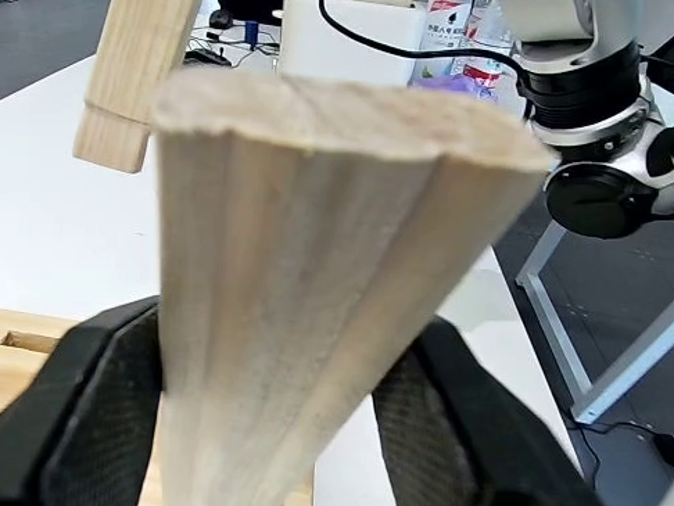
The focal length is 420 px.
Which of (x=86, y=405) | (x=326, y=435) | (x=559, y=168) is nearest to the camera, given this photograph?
(x=86, y=405)

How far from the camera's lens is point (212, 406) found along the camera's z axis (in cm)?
7.8

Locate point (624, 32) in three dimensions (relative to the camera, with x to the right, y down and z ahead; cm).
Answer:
(18.5, -14.1, 31.1)

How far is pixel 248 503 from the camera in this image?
11.4 centimetres

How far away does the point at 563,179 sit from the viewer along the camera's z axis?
362 millimetres

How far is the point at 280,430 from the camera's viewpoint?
8.2 cm

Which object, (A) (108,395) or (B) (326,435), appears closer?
(A) (108,395)

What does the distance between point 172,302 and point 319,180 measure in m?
0.031

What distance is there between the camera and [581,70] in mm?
322

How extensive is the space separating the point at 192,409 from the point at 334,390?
1.20 inches

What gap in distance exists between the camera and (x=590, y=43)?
0.312 metres

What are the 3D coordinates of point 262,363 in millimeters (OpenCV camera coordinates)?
(-13, 19, 69)

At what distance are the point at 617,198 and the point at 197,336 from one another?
0.368 meters

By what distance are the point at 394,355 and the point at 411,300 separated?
13 millimetres

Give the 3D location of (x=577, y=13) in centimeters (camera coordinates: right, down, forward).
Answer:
(14.6, -14.5, 29.2)

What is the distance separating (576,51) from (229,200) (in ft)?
1.110

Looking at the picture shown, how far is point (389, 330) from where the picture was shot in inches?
2.56

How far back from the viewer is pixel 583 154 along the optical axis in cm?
35.7

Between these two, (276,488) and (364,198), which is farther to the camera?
(276,488)

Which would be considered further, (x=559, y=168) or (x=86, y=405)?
(x=559, y=168)

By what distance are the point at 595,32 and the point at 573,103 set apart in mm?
48

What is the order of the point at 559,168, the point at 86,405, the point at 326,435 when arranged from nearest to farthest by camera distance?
the point at 86,405
the point at 326,435
the point at 559,168

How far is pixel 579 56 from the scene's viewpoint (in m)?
0.316
